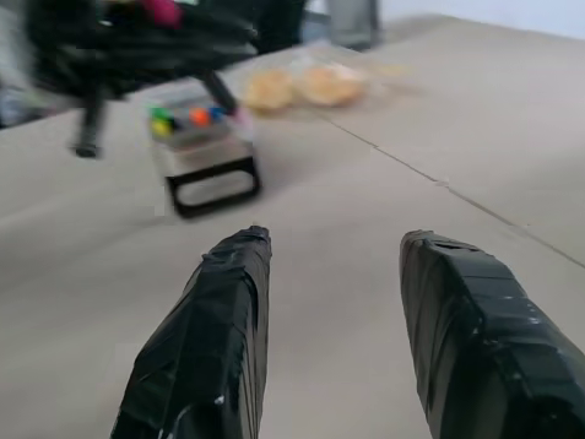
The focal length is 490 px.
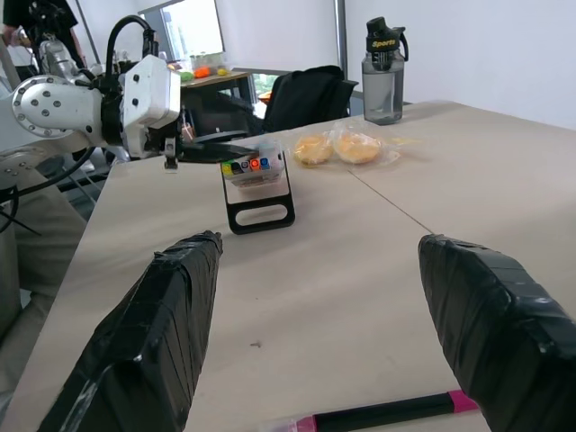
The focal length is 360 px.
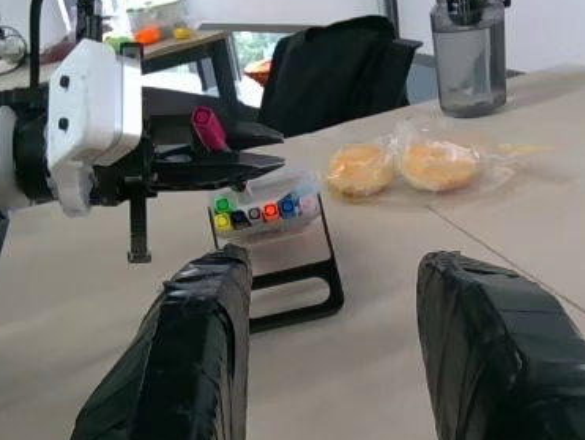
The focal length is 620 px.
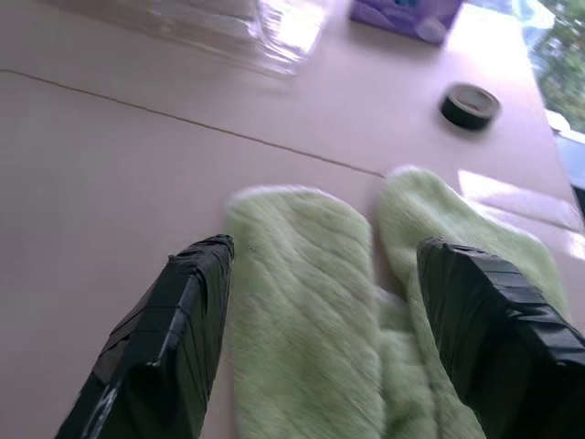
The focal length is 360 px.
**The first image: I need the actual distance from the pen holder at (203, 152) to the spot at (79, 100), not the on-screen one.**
13.5 centimeters

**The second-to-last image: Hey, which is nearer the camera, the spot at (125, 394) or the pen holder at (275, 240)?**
the spot at (125, 394)

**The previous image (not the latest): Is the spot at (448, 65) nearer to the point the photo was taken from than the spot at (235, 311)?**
no

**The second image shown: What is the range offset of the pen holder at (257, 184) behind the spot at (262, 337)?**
14.1 centimeters

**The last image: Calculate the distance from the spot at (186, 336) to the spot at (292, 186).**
17.9 centimeters

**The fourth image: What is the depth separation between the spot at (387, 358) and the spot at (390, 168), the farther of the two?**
10.3 centimeters

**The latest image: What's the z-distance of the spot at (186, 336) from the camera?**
6.2 centimeters

